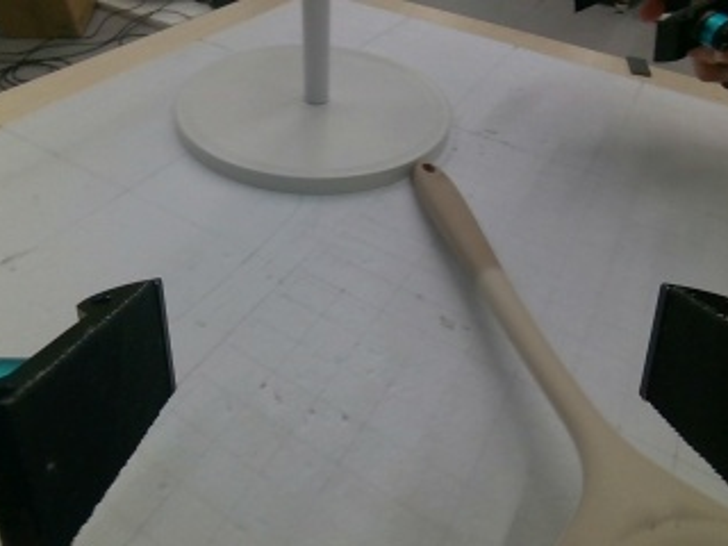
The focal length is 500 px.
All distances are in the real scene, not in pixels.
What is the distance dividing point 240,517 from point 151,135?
0.275 m

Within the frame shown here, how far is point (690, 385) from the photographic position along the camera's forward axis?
0.082m

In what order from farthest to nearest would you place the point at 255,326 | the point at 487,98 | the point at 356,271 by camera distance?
the point at 487,98 → the point at 356,271 → the point at 255,326

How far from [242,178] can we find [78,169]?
0.108 m

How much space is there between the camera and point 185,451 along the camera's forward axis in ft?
0.639

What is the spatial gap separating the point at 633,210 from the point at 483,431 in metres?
0.207

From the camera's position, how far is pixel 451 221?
28.0 cm

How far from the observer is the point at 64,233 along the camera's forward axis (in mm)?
275

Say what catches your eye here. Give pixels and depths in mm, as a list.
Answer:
- handle (513,308): 238 mm

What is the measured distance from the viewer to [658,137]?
40.3 centimetres

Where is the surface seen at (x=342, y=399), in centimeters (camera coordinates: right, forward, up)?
(-1.0, 21.7, -5.5)

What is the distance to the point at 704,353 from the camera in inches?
3.13

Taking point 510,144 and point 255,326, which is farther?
point 510,144

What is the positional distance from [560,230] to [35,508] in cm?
30.5

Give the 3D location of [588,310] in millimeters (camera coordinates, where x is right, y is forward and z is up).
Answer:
(120, 265, -20)

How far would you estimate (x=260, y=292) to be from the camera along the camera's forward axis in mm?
255

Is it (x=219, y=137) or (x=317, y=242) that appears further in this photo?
(x=219, y=137)

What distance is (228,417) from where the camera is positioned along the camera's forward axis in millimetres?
206
